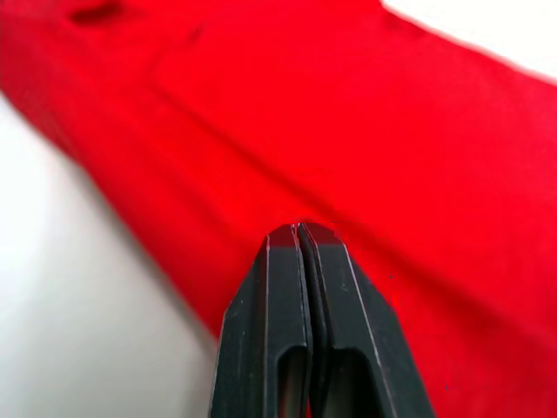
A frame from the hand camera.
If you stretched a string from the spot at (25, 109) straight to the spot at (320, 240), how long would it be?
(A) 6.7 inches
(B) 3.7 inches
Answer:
(A)
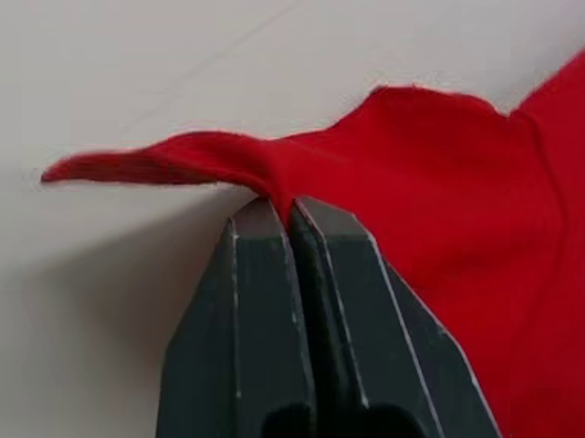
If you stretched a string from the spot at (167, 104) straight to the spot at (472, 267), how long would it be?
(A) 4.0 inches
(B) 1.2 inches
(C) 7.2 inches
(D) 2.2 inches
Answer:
(A)
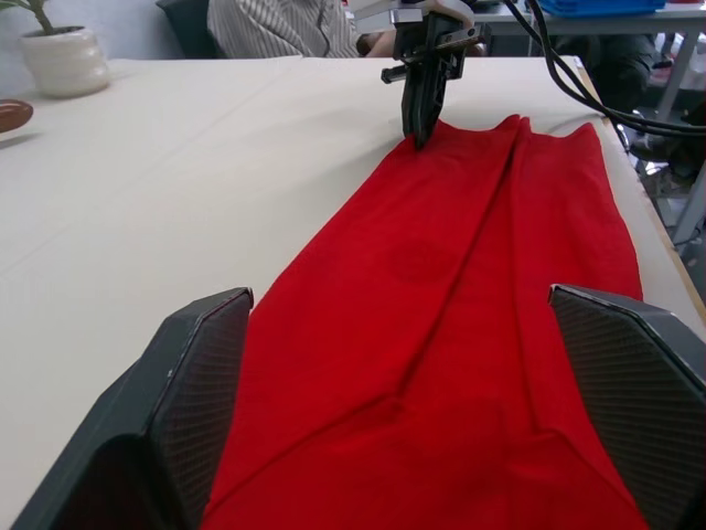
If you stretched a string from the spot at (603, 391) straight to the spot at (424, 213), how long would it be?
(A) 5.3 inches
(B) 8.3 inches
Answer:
(B)
